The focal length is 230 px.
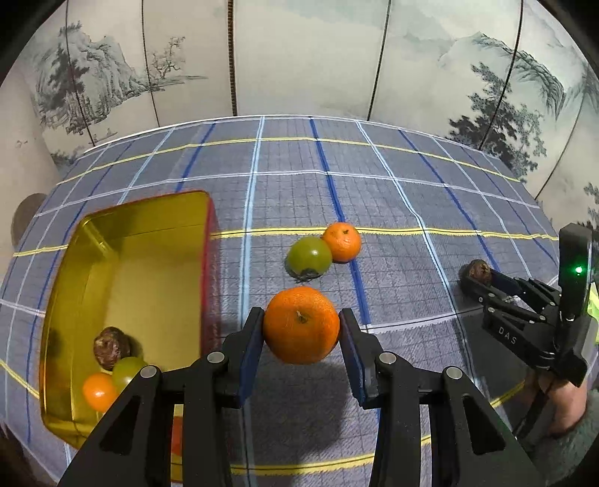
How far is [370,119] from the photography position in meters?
0.734

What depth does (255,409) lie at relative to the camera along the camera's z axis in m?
0.137

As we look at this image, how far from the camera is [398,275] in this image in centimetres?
21.3

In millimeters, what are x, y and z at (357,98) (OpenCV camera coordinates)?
(205, -554, 668)

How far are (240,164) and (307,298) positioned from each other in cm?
27.0

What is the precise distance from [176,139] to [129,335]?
0.378m

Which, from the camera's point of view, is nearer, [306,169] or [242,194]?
[242,194]

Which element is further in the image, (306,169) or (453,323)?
(306,169)

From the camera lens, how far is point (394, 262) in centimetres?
22.2

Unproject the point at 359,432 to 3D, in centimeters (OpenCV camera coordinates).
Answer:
(4.4, 13.3, 12.8)

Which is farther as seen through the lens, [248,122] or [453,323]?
[248,122]

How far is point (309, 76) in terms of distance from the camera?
0.605m

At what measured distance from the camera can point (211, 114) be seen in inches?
28.48

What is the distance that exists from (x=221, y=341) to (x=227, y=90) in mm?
817

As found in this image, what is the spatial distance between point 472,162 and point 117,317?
2.330 feet

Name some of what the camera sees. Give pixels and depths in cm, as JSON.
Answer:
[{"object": "mandarin", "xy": [301, 325], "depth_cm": 9.9}, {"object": "fruit-holding tin", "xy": [127, 229], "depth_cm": 21.0}]

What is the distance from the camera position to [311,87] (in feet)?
2.097

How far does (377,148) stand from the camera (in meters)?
0.369
